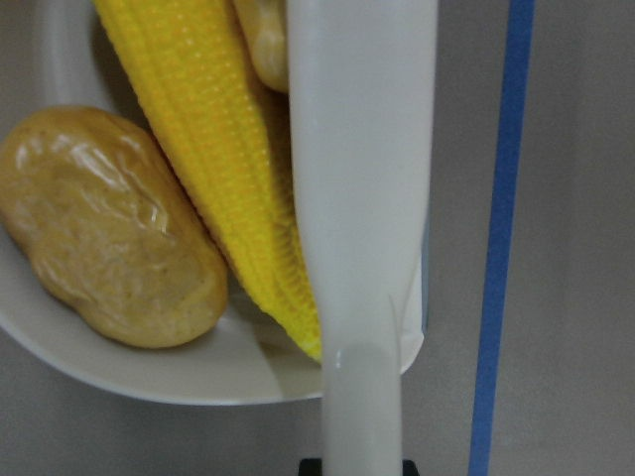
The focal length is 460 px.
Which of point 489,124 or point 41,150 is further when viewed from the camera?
point 489,124

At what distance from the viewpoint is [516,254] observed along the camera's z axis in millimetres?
207

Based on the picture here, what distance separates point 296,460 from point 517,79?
0.682 ft

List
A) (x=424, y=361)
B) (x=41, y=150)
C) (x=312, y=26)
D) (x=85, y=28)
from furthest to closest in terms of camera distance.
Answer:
(x=424, y=361) > (x=85, y=28) > (x=41, y=150) > (x=312, y=26)

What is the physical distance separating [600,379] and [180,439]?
211mm

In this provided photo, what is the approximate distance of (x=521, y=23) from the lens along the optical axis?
0.182 m

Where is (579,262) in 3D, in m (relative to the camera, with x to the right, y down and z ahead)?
(0.118, 0.012, 0.208)

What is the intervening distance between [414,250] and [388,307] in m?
0.017

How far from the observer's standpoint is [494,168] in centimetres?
19.7

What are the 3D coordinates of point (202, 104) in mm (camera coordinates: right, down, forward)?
(-36, -41, 144)

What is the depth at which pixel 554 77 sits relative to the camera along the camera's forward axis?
0.187 meters

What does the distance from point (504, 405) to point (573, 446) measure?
4.5cm

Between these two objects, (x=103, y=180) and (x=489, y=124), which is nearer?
(x=103, y=180)

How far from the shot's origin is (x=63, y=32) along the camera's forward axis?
18.1cm

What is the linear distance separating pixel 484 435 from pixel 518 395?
0.090 feet

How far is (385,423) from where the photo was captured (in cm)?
12.0

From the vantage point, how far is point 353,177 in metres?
0.115

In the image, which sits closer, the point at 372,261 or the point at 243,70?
the point at 372,261

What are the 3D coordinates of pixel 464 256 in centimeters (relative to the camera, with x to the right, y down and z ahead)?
(6.6, 0.9, 20.7)

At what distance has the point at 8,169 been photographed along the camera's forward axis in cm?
14.2

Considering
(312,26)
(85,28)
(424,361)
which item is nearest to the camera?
(312,26)

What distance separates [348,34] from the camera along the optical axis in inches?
4.26

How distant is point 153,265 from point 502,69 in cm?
15.5
